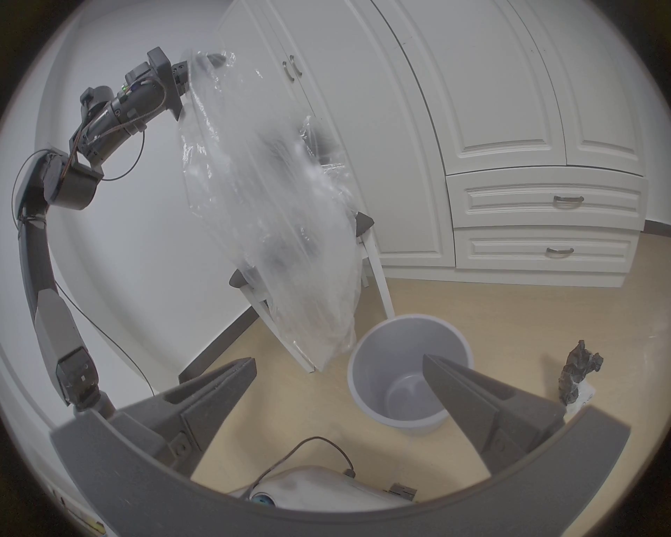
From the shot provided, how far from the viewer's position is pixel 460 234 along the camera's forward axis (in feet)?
1.86

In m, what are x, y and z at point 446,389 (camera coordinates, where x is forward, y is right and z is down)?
(0.065, 0.051, 0.055)

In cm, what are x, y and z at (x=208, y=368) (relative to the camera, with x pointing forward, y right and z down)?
(79.7, -70.2, 55.1)

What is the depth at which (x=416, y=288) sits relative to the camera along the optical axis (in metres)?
0.77

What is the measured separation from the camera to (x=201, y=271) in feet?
2.68

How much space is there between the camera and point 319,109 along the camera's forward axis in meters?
0.56

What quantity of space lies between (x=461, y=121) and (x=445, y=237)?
396mm

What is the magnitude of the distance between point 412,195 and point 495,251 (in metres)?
0.36

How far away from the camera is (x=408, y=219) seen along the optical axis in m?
0.66

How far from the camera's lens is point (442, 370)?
0.230 ft

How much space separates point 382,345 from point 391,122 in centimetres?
66.0

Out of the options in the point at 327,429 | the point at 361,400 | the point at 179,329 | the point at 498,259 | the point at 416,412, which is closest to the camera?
the point at 361,400

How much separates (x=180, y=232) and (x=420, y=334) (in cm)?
107.3

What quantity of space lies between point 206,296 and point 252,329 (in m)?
0.33

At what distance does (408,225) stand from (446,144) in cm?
32.4

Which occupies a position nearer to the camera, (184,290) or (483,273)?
(483,273)

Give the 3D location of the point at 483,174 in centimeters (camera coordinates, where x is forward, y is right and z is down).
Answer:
(40.5, 43.7, -27.9)

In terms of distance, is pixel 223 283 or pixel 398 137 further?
pixel 223 283

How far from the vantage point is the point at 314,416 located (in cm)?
46.0

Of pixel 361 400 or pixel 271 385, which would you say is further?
pixel 271 385

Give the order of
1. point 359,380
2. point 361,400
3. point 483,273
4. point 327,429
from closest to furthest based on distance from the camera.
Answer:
1. point 361,400
2. point 359,380
3. point 327,429
4. point 483,273

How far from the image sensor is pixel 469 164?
1.384 ft

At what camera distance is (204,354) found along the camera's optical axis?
31.61 inches
